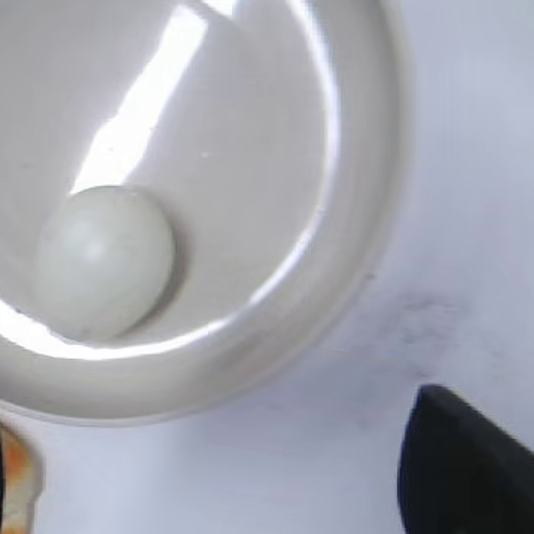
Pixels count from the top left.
**Measure how far the egg at (107, 262) is from the gripper's fingertips. Measure in cm. Return JSON.**
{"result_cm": 15}

